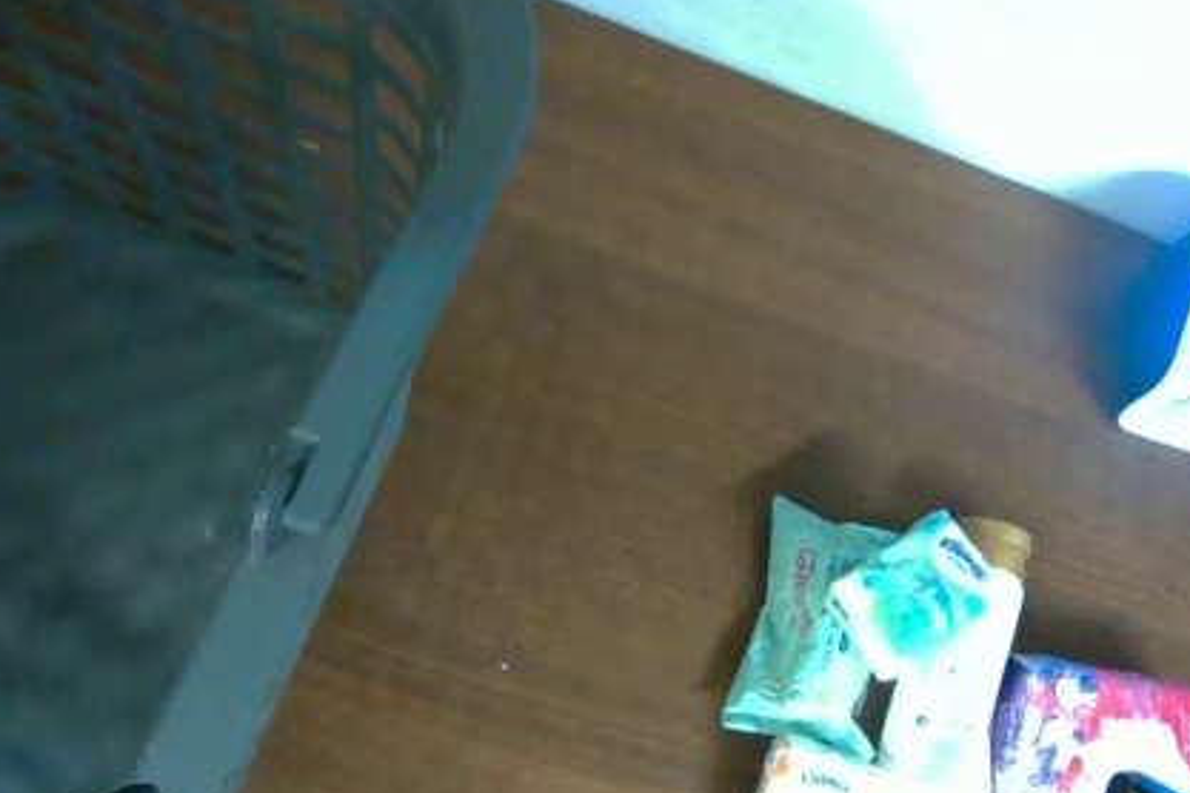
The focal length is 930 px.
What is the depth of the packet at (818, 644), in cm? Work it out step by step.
Actual size ≈ 11.3 cm
Opposite edges: (796, 736), (847, 525)
Apparent size = sqrt((847 - 796)^2 + (736 - 525)^2) = 217 px
Distance from the camera = focal length * actual size / apparent size = 930 * 11.3 / 217 = 48.4 cm
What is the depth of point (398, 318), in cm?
21.6
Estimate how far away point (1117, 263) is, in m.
0.60
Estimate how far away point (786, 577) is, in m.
0.48
